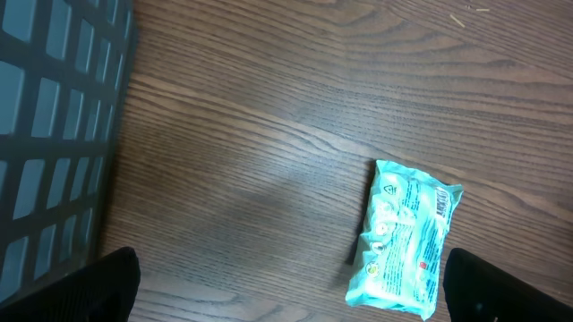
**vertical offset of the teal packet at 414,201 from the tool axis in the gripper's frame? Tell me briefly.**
Shift 0.068 metres down.

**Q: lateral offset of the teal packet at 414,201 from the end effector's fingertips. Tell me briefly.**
It's 0.110 metres right.

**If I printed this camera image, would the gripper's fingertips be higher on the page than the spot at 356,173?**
No.

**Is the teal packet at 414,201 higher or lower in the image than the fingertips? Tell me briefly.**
The teal packet at 414,201 is higher in the image.

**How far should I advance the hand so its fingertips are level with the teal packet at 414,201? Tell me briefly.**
0.139 metres in the pointing direction.

